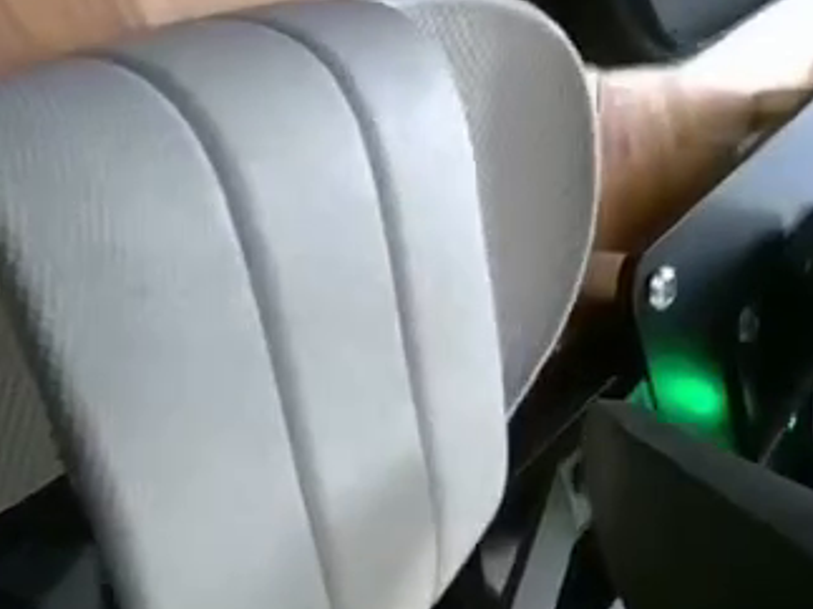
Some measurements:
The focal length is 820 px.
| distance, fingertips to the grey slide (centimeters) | 4.7 |
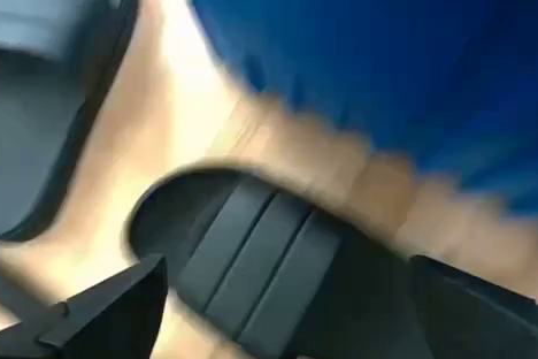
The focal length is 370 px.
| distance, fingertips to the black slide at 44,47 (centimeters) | 22.9 |
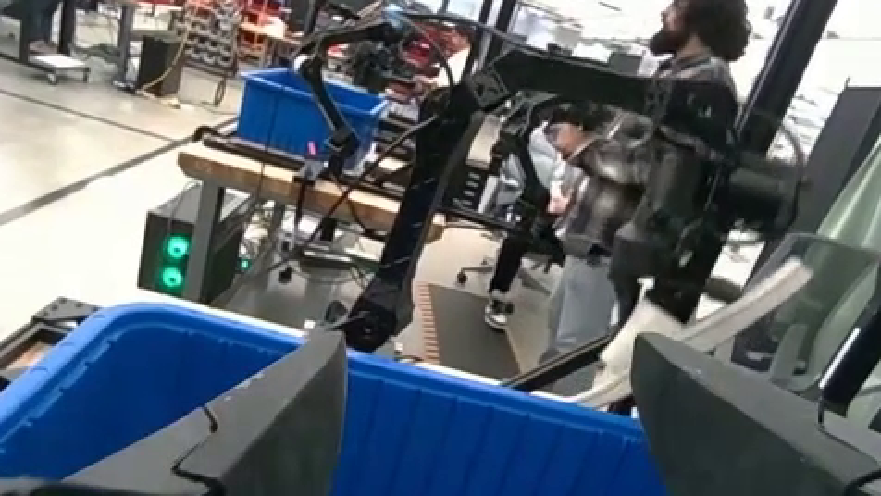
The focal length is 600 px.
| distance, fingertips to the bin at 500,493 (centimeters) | 45.0 |
